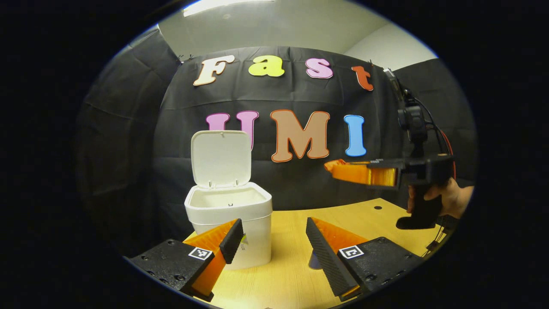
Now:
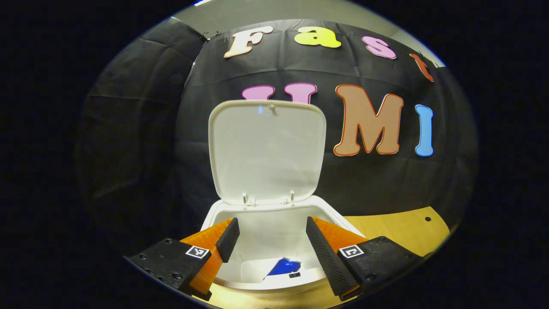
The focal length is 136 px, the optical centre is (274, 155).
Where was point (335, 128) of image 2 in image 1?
[271, 143]
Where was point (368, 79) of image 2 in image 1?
[299, 102]
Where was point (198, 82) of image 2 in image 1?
[172, 106]
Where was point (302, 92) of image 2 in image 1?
[248, 118]
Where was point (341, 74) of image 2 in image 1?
[278, 101]
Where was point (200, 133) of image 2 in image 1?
[174, 149]
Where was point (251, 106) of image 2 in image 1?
[212, 133]
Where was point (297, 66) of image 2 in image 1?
[247, 96]
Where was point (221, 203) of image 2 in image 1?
[195, 187]
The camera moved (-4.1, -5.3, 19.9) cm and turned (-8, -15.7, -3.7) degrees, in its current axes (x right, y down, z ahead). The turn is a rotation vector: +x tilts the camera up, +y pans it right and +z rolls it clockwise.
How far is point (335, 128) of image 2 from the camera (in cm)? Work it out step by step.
Match in image 1: (271, 143)
Lens distortion: too large to triangulate
Depth ≈ 44.1 cm
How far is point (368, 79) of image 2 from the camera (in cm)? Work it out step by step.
Match in image 1: (299, 102)
Lens distortion: too large to triangulate
Depth ≈ 35.3 cm
